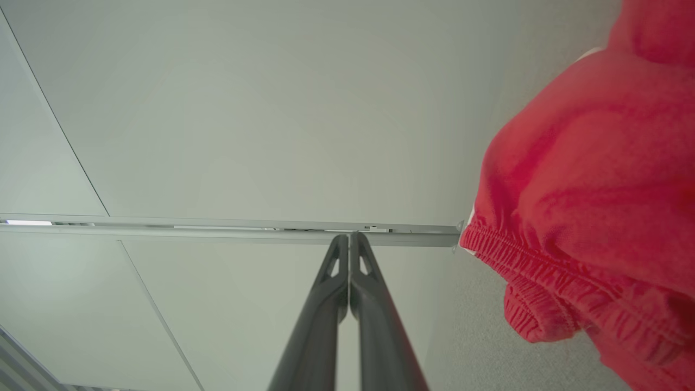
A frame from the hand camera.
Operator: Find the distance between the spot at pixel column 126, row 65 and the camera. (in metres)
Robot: ~0.612 metres
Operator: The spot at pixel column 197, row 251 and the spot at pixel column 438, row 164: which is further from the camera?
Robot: the spot at pixel column 197, row 251
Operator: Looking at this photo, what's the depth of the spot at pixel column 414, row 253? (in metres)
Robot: ~0.815 metres
